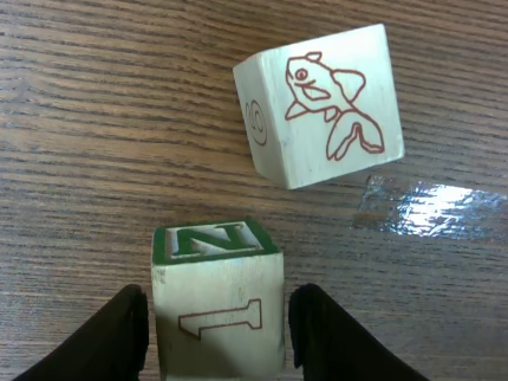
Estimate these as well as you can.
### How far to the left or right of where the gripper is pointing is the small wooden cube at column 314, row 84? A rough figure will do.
right 20 millimetres

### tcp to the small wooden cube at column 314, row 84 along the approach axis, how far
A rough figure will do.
approximately 11 millimetres

